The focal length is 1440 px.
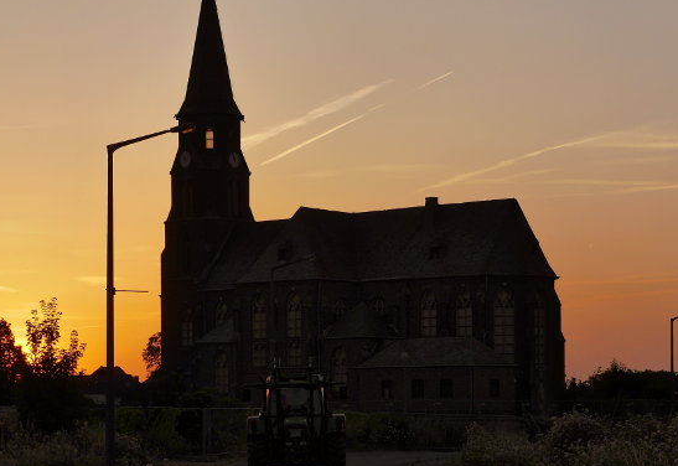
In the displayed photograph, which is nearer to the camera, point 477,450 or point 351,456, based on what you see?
point 477,450

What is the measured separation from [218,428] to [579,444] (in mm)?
28328

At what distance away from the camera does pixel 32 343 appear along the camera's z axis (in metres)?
44.6

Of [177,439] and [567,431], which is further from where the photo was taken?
[177,439]

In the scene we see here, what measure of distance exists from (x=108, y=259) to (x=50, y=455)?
5.42 metres

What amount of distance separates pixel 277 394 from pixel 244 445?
2725 cm

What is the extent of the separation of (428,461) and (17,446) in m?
18.6

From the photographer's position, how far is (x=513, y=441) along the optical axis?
49903 millimetres

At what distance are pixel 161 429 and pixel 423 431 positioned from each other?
1777cm

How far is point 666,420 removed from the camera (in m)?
49.1

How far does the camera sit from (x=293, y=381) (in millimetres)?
39798

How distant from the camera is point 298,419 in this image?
1521 inches

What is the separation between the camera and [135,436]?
177ft

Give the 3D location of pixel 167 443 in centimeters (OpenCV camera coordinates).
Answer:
(-707, 868, 5967)

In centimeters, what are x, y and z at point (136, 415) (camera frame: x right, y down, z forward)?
(-869, 787, 6218)

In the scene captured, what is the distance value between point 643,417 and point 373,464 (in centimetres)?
1259

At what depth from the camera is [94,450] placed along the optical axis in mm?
41678

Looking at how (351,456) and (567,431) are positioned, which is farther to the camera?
(351,456)

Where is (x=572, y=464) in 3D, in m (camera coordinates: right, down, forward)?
(6.14, 6.09, 37.84)

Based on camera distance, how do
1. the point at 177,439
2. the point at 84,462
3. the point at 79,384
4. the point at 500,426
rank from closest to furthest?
the point at 84,462 < the point at 79,384 < the point at 177,439 < the point at 500,426

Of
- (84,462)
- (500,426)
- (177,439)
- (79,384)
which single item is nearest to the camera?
(84,462)

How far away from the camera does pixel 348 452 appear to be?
223 feet

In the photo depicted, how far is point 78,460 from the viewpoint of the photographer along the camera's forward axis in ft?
127
